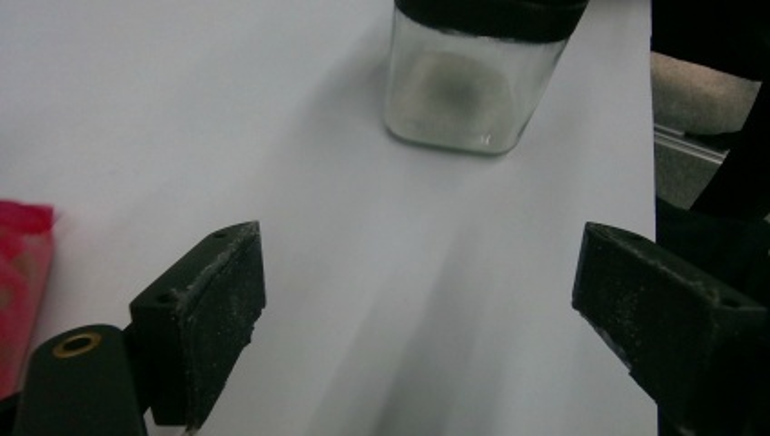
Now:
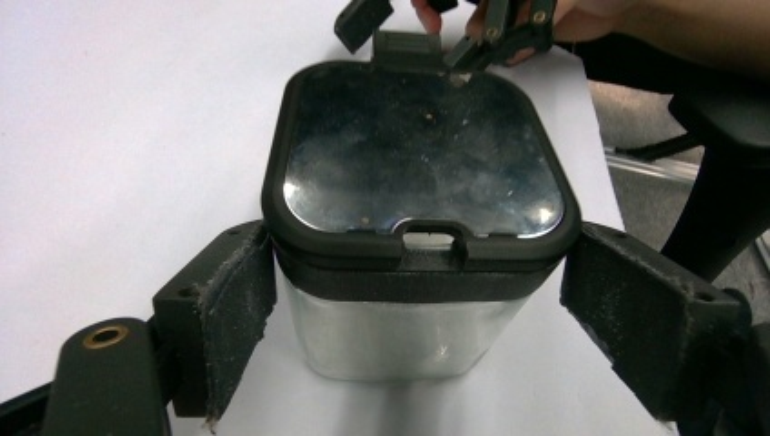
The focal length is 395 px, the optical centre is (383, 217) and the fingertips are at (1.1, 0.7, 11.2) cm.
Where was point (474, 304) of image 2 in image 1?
[519, 43]
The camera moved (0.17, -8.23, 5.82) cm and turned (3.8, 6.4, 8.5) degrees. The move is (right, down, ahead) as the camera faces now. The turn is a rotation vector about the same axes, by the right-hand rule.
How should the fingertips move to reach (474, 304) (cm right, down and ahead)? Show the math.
In image 1: (519, 43)
Lens distortion: small
Without the rotation = (519, 43) rotated by (-3.8, -6.4, -8.5) degrees = (445, 64)
Parallax in y = 64 - 304 = -240 px
Pixels from centre = 64 - 217 = -153 px
Depth = (focal length * move down - pixels from centre * move ahead) / parallax = (395 * (-8.23) - (-153) * 5.82) / (-240) = (-3250.85 - (-890.46)) / (-240) = -2360.39 / (-240) = 9.8 cm
Right of the camera = (x - centre x) * depth / focal length = (474 - 383) * 9.8 / 395 = 2.3 cm
Down from the camera = (y - centre y) * depth / focal length = (304 - 217) * 9.8 / 395 = 2.2 cm
From the fingertips = (right, down, depth) - fingertips = (2.3, 2.2, 9.8) - (1.1, 0.7, 11.2) = (1.2, 1.5, -1.4) cm
Between the fingers? yes
